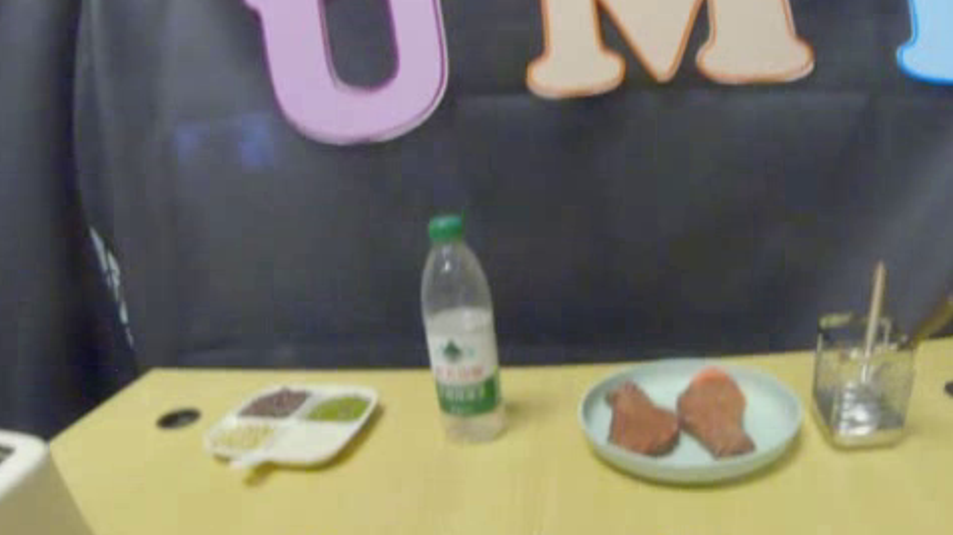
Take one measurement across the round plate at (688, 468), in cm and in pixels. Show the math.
True size ≈ 21.5 cm
Edges: (580, 422), (800, 422)
Size in the image = 800 − 580 = 220 px
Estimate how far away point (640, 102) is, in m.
0.782
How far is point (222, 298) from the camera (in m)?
0.940
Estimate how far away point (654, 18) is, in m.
0.738
